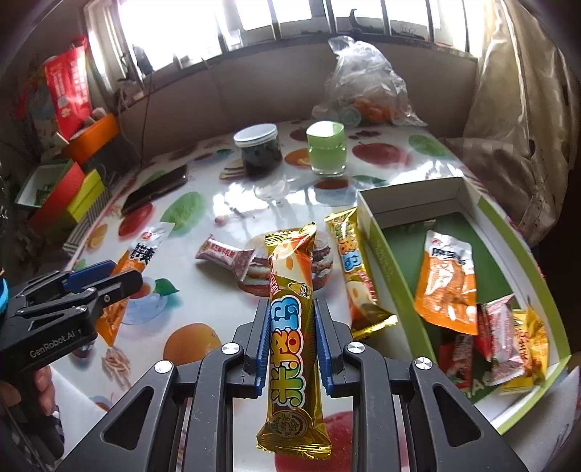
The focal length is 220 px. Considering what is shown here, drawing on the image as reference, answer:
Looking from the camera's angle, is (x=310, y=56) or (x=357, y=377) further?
(x=310, y=56)

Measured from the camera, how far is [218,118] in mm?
508

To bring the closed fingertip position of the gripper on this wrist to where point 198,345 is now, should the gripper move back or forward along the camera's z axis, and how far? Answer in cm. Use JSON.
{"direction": "forward", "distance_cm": 4.3}

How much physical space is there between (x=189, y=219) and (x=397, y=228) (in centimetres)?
26.6

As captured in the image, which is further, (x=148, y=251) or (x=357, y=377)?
(x=148, y=251)

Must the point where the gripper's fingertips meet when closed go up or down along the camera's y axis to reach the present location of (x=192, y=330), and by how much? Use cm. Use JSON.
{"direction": "down", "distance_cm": 4.1}

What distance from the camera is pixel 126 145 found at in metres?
0.510

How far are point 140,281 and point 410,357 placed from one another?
0.214 m

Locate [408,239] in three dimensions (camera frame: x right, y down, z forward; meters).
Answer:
(0.118, -0.007, 0.201)

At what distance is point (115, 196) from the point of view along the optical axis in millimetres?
444

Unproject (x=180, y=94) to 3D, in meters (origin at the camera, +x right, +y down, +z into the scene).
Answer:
(-0.298, -0.416, 0.449)

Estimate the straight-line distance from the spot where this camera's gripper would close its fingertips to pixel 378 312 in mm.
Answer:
65

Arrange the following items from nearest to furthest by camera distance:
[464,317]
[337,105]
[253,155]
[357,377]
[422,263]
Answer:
1. [357,377]
2. [464,317]
3. [422,263]
4. [253,155]
5. [337,105]

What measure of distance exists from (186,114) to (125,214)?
0.331 metres

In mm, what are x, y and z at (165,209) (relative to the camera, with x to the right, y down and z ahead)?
(-208, -63, 328)

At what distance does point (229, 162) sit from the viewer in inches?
15.22

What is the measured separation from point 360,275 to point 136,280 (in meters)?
0.172

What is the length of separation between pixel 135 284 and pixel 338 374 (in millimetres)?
152

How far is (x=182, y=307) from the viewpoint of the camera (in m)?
0.201

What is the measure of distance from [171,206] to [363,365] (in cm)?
36.1

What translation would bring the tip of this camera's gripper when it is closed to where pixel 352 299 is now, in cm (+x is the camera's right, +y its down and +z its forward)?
(4.6, 0.3, 3.0)

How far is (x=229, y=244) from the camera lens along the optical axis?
246 mm

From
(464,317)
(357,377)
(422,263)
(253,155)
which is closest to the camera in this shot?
(357,377)

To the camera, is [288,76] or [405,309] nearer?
[405,309]

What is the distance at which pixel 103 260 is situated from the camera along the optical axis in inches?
11.07

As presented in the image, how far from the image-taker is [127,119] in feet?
1.518

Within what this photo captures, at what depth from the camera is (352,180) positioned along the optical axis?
28.4cm
